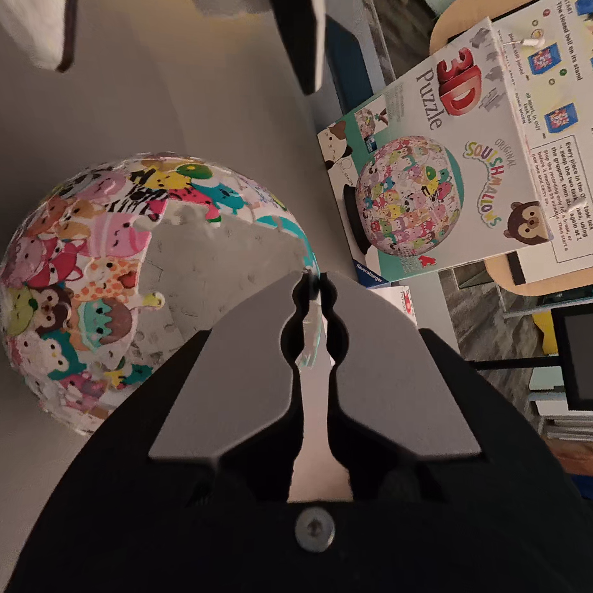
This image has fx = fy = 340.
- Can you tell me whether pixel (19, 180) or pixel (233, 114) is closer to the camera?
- pixel (19, 180)
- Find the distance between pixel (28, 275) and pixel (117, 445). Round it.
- I get 3 in.
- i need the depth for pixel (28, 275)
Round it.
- About 4 in.
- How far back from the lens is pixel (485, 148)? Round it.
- 11 in or so.
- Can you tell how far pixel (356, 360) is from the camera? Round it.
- 3 in, roughly.
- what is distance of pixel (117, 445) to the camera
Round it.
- It's about 3 in away.
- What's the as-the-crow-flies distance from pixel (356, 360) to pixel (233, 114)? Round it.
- I'd say 12 in.
